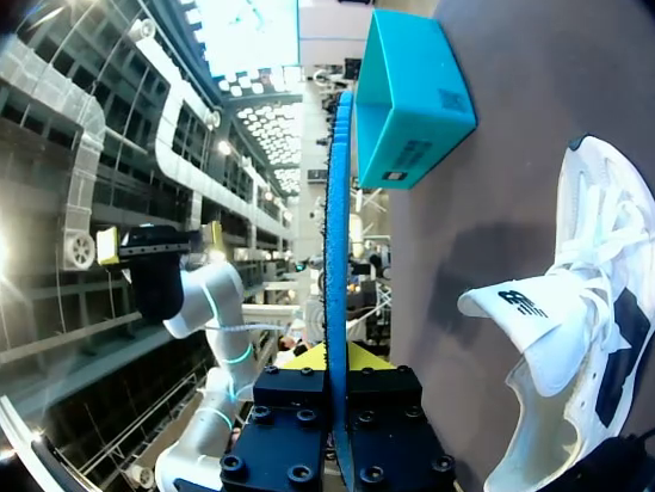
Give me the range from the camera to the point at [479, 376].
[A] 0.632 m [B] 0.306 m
B
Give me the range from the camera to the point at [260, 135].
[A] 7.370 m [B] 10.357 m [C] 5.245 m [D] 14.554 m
A
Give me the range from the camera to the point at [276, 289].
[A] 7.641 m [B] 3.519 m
A
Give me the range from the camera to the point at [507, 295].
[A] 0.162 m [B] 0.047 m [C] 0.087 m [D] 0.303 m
C
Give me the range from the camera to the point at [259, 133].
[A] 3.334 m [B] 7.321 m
B
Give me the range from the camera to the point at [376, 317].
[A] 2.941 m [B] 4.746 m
A
